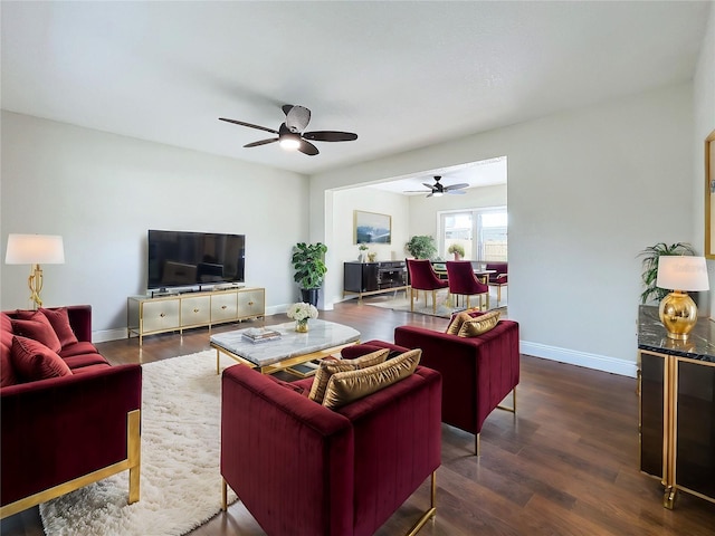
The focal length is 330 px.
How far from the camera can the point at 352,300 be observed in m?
7.84

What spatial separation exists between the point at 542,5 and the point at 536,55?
23.0 inches

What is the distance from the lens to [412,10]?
211 centimetres

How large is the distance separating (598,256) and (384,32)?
3.02 m

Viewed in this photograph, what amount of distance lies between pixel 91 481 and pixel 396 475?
54.1 inches

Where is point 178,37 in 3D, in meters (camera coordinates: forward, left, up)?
(2.40, 1.29, 1.66)

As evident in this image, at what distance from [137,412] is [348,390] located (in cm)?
114

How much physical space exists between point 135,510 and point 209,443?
57 cm

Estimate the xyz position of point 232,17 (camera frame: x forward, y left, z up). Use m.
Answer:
(2.19, 0.82, 1.65)

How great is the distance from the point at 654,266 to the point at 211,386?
4.05 metres

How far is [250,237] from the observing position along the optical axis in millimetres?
5953

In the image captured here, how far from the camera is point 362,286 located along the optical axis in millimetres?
7605

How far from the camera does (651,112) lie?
3174mm

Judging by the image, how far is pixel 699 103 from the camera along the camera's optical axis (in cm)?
266

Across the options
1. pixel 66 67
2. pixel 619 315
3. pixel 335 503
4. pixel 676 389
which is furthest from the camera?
pixel 619 315

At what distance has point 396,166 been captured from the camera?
17.7 ft

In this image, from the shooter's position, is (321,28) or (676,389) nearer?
(676,389)

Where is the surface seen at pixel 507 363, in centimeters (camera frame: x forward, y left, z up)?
(238, -107, -68)

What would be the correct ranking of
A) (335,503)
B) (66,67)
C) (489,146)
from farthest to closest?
(489,146) → (66,67) → (335,503)

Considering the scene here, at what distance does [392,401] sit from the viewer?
4.23 ft

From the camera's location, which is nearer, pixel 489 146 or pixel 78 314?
pixel 78 314

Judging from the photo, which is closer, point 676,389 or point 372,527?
point 372,527

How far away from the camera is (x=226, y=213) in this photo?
5.60 metres
